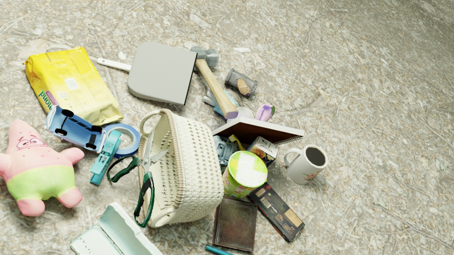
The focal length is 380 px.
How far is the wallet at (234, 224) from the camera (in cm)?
89.1
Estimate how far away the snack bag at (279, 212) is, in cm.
96.3
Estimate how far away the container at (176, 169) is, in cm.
83.5
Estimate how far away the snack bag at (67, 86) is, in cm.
91.9
